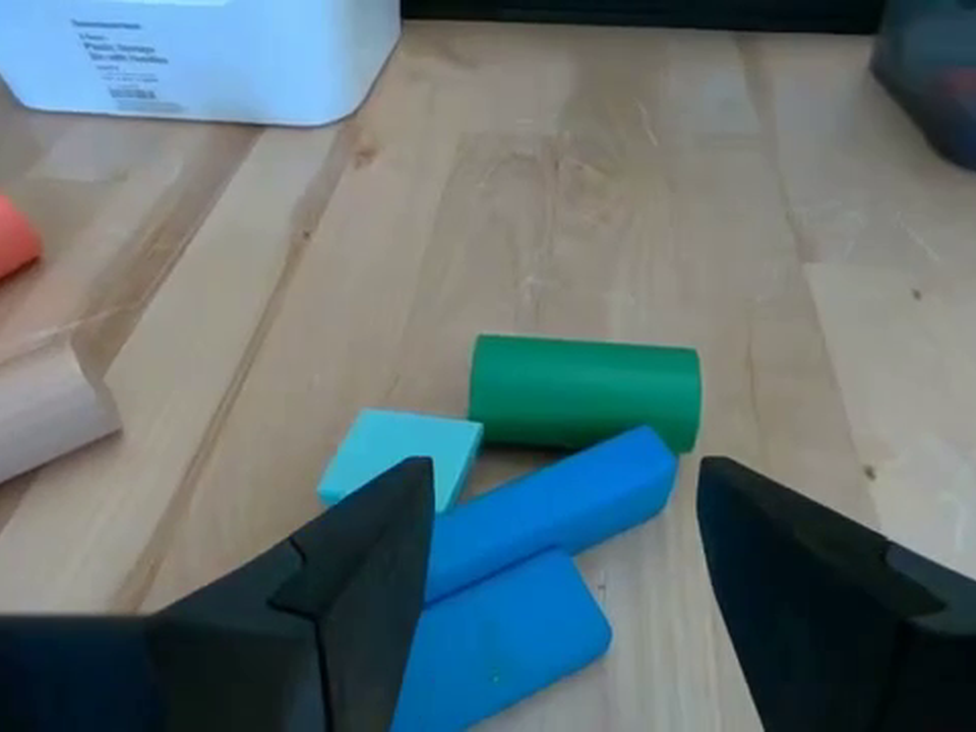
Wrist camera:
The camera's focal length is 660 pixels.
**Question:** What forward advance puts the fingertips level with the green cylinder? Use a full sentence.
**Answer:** The along-axis distance from the fingertips to the green cylinder works out to 65 mm.

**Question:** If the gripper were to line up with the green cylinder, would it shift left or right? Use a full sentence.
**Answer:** In the photo, the green cylinder is found to the right of the gripper.

